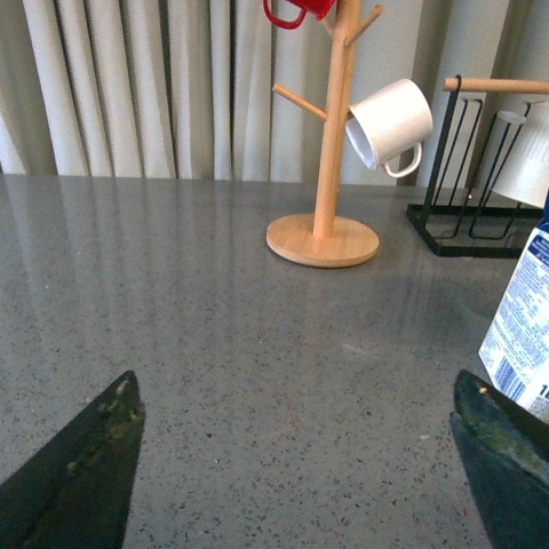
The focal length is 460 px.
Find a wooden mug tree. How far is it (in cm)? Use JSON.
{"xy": [319, 239], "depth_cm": 51.0}
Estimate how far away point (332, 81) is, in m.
0.427
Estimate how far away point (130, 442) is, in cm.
9.0
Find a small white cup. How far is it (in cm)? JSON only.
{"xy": [390, 122], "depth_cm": 43.7}
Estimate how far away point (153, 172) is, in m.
0.724
